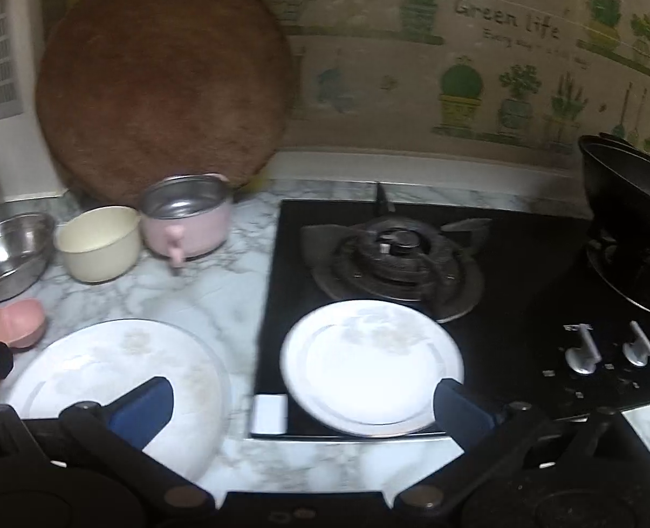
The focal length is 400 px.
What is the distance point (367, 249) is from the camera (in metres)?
0.45

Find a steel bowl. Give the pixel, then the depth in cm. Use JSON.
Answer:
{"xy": [1, 255], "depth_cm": 46.4}

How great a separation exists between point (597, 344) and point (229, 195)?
485 mm

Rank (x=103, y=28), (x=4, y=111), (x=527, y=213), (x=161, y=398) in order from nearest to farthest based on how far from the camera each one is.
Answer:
(x=161, y=398)
(x=103, y=28)
(x=4, y=111)
(x=527, y=213)

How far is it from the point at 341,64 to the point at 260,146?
20.3 cm

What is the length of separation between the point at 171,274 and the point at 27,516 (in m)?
0.46

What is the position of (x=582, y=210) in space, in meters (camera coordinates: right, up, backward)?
(0.526, 0.115, -0.693)

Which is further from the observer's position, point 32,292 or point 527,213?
point 527,213

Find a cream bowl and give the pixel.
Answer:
(98, 241)

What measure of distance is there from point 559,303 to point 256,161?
0.46 m

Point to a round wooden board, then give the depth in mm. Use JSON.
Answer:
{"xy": [163, 77], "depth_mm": 466}

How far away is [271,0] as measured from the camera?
0.53 m

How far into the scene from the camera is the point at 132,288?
44.9 centimetres

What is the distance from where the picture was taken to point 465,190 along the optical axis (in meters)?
0.71

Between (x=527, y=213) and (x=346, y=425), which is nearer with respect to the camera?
(x=346, y=425)

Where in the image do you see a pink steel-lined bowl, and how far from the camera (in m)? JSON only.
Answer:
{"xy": [185, 220], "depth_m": 0.443}

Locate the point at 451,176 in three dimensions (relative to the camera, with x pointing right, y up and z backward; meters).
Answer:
(0.233, 0.164, -0.707)

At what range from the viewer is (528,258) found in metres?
0.53

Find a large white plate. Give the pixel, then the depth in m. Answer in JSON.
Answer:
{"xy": [120, 374], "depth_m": 0.325}

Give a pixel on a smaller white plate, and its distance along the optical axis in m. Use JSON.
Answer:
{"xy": [371, 365], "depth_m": 0.353}

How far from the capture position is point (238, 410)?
12.57 inches

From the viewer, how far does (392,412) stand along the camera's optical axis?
1.012 ft

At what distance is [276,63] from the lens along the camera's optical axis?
18.91 inches
